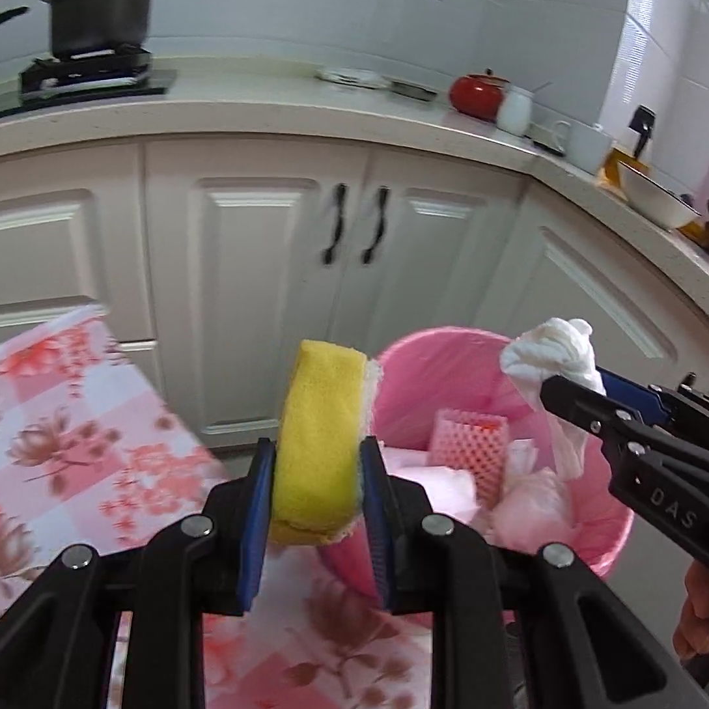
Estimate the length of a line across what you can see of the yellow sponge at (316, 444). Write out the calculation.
Actual size ≈ 2.4 cm
Opposite edges: (278, 440), (358, 449)
Apparent size = √((358 - 278)² + (449 - 440)²) = 81 px
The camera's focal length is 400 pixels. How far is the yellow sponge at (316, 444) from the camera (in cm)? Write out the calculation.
Distance from the camera = focal length × actual size / apparent size = 400 × 2.4 / 81 = 11.9 cm
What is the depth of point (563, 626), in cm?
4.6
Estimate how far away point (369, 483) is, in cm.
9.9
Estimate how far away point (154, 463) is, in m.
0.273
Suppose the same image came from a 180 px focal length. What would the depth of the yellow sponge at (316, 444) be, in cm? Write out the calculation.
Distance from the camera = focal length × actual size / apparent size = 180 × 2.4 / 81 = 5.3 cm
